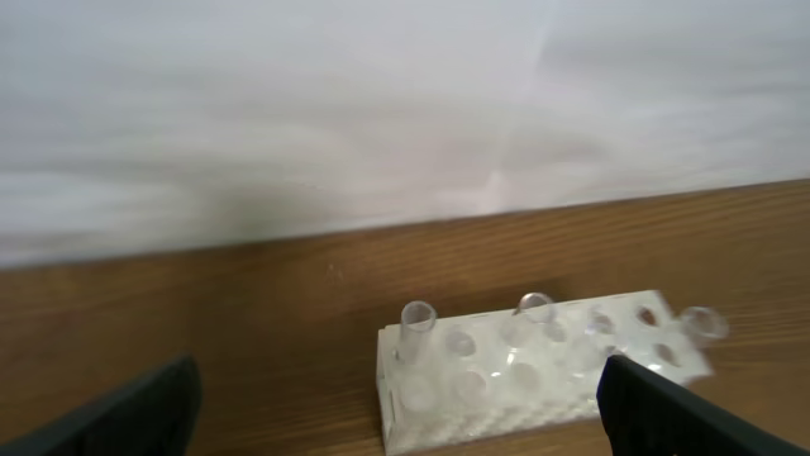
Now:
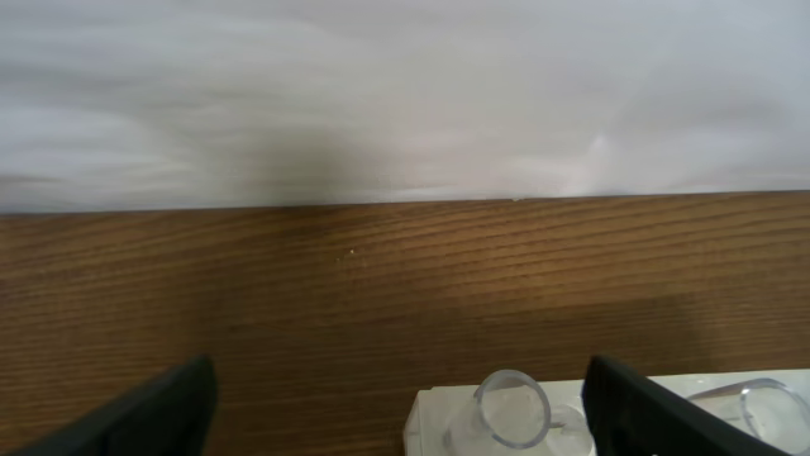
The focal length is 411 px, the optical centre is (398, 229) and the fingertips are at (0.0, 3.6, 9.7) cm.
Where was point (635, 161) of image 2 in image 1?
[522, 187]
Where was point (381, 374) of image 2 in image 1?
[359, 346]
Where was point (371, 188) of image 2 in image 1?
[340, 220]
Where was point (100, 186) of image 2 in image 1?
[140, 235]
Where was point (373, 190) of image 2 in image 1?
[342, 222]
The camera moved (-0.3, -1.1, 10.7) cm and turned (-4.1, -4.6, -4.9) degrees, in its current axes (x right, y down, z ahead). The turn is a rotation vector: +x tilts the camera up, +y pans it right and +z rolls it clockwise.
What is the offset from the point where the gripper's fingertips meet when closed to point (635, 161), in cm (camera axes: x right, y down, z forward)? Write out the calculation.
Same point in image 1: (522, 187)
Lens distortion: small
Without the rotation = (522, 187) rotated by (4.1, 4.6, 4.9) degrees = (565, 168)
Parallax in x = 565 - 635 = -70 px
Pixels from centre = 565 - 398 = 167 px
Depth = (focal length * move right - pixels from centre * move ahead) / parallax = (411 * (-0.3) - 167 * 10.7) / (-70) = (-123.3 - 1786.9) / (-70) = -1910.2 / (-70) = 27.3 cm
Right of the camera ~ 15.9 cm
Down from the camera ~ -4.5 cm
Offset = (right, down, depth) - fingertips = (15.9, -4.5, 27.3) - (0.0, 3.6, 9.7) = (15.9, -8.1, 17.6) cm
Between the fingers? no
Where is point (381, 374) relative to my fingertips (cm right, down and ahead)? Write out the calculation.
Same point in image 1: (359, 346)
Lens distortion: small
Without the rotation = (359, 346) rotated by (4.1, 4.6, 4.9) degrees = (384, 312)
Parallax in y = 312 - 374 = -62 px
Pixels from centre = 312 - 229 = 83 px
Depth = (focal length * move down - pixels from centre * move ahead) / parallax = (411 * (-1.1) - 83 * 10.7) / (-62) = (-452.1 - 888.1) / (-62) = -1340.2 / (-62) = 21.6 cm
Right of the camera = (x - centre x) * depth / focal length = (381 - 398) * 21.6 / 411 = -0.9 cm
Down from the camera = (y - centre y) * depth / focal length = (374 - 229) * 21.6 / 411 = 7.6 cm
Offset = (right, down, depth) - fingertips = (-0.9, 7.6, 21.6) - (0.0, 3.6, 9.7) = (-0.9, 4.0, 11.9) cm
Between the fingers? no
